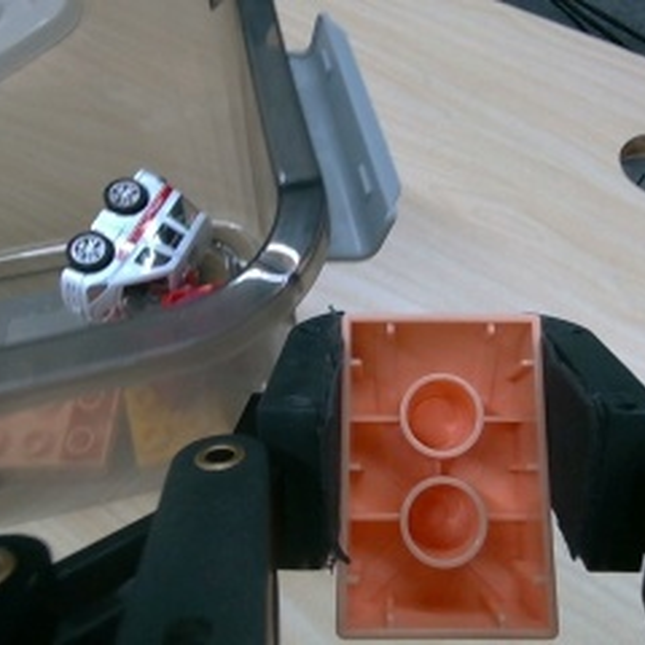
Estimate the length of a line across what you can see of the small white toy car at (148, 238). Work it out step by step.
Physical size ≈ 5.6 cm
Edge pixels: (69, 259), (209, 223)
Apparent size = √((209 − 69)² + (259 − 223)²) = 145 px
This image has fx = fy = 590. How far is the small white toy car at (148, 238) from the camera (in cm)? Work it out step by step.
Depth = focal length × physical size / apparent size = 590 × 5.6 / 145 = 22.8 cm
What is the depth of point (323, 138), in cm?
17.3
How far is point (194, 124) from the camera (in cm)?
32.1
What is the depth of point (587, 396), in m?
0.07
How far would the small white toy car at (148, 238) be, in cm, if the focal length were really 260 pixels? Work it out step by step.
Depth = focal length × physical size / apparent size = 260 × 5.6 / 145 = 10.0 cm
